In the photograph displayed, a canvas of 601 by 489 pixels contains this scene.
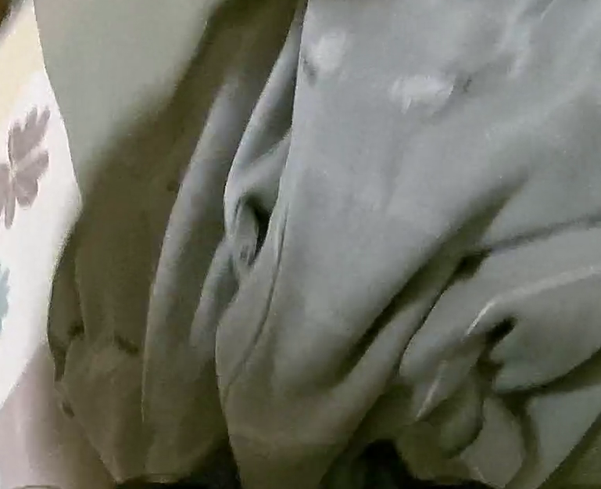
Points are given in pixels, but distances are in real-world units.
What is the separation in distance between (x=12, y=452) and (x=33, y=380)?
0.180 ft

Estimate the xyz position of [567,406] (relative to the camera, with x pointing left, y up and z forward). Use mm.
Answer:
(-76, -44, 150)

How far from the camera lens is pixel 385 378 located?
153mm

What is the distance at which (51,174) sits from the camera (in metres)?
0.397

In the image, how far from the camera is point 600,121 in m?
0.158

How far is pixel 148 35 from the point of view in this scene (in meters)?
0.368

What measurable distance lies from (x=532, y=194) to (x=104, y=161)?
27.4 centimetres

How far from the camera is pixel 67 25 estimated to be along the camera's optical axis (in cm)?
45.2

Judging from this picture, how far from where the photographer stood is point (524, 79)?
17.1 centimetres

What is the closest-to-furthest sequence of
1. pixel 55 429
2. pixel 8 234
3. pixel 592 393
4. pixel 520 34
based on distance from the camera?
pixel 592 393, pixel 520 34, pixel 55 429, pixel 8 234

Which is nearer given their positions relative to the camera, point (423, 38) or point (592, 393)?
point (592, 393)

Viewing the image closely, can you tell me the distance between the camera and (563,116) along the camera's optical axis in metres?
0.160

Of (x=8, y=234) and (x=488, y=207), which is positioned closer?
(x=488, y=207)

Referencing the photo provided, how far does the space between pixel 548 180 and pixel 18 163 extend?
1.348ft

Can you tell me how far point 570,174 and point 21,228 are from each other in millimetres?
379

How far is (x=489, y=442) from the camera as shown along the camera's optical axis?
149 millimetres

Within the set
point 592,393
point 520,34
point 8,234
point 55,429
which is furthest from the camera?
point 8,234

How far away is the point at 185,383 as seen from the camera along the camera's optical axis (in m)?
0.216

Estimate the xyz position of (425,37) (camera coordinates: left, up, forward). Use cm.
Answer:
(-4.2, 7.2, 18.9)

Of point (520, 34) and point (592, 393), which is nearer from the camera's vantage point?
point (592, 393)

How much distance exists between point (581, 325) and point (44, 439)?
1.025 feet

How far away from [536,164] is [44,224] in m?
0.334

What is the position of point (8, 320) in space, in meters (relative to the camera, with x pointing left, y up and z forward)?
(0.213, -0.050, 0.385)
